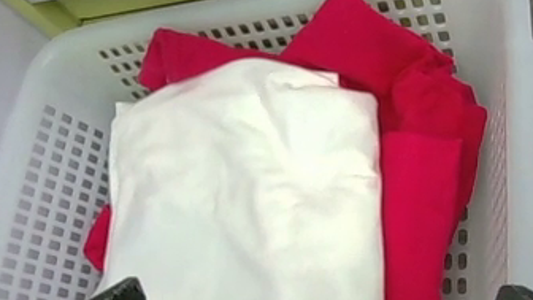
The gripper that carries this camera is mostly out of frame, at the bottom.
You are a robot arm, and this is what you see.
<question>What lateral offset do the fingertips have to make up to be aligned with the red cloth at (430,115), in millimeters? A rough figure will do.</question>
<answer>right: 60</answer>
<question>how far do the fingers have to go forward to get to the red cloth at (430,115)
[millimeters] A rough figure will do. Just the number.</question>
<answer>208</answer>
